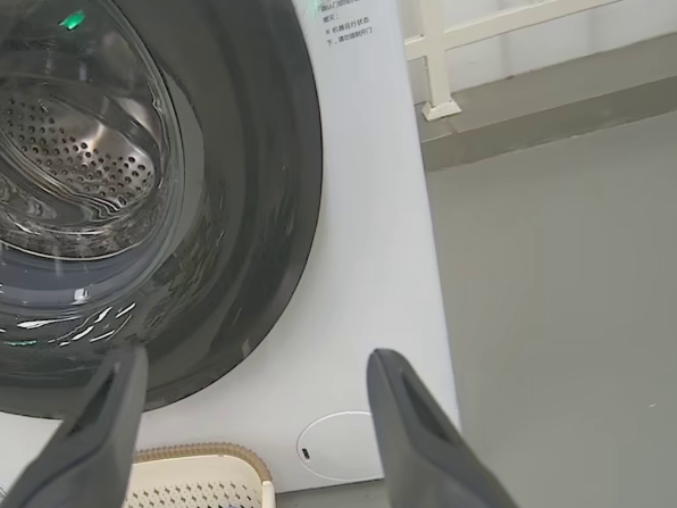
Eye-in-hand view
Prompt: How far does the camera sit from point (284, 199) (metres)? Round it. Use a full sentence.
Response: Seen from the camera, point (284, 199) lies at a depth of 0.33 metres.

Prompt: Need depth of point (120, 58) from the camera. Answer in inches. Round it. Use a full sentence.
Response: In camera coordinates, point (120, 58) has a depth of 14 inches.

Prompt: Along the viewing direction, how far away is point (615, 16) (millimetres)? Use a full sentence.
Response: Measured from the camera, point (615, 16) is 1263 millimetres away.

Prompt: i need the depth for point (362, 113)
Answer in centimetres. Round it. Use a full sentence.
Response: The range from the camera to point (362, 113) is 38 centimetres.

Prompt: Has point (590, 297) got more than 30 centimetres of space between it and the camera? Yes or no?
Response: Yes

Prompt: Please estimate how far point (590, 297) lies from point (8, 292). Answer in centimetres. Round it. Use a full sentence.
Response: The distance from point (590, 297) to point (8, 292) is 68 centimetres.

